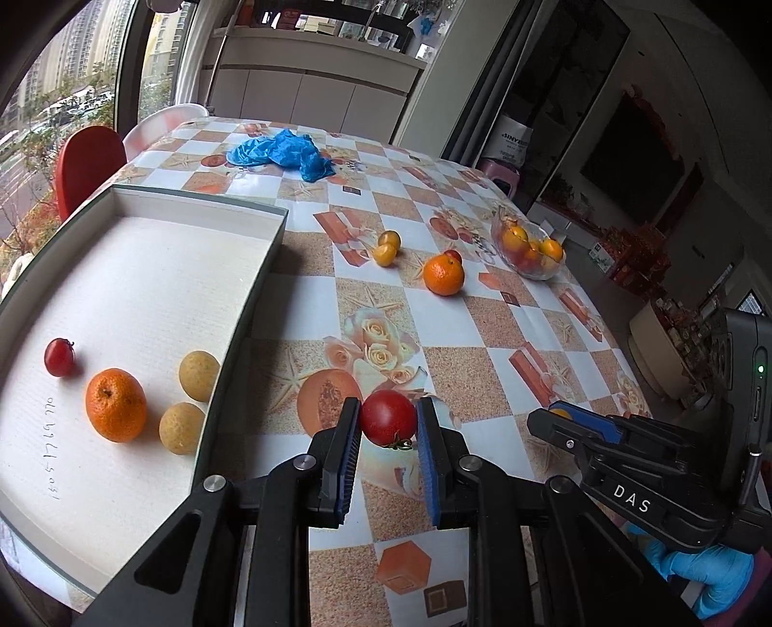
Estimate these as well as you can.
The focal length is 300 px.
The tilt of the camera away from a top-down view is 47 degrees.
